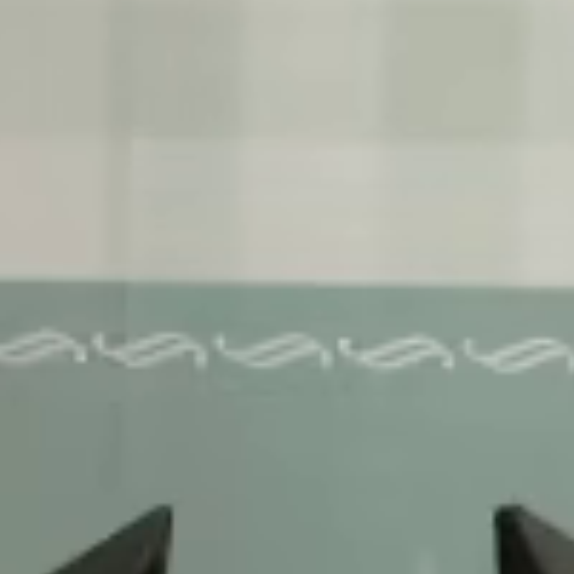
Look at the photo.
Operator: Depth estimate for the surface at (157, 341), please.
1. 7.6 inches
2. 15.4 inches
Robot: 2
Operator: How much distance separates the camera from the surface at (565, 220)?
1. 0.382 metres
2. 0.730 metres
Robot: 1
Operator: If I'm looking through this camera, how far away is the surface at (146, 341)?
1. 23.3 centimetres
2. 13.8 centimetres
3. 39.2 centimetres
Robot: 3
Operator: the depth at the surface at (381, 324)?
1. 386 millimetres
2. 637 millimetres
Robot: 1
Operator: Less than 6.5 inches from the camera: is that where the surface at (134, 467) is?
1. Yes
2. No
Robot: 2
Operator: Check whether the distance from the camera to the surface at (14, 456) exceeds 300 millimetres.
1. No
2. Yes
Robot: 2
